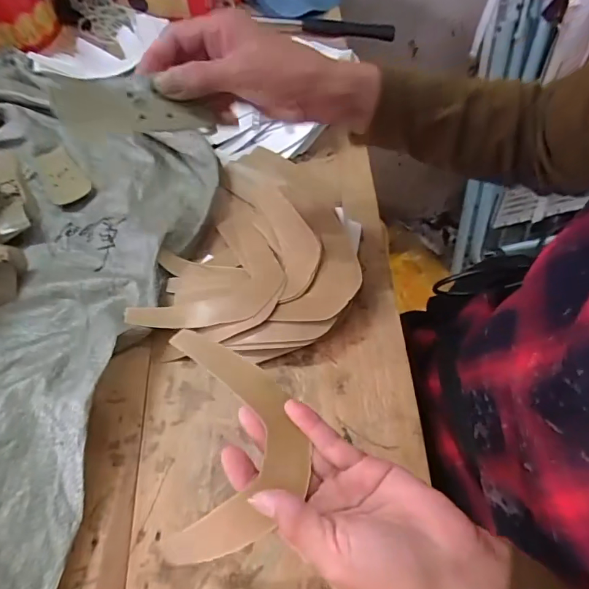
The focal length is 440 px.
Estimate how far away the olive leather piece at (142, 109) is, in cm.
29.1
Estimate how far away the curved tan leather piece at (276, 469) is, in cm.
28.7
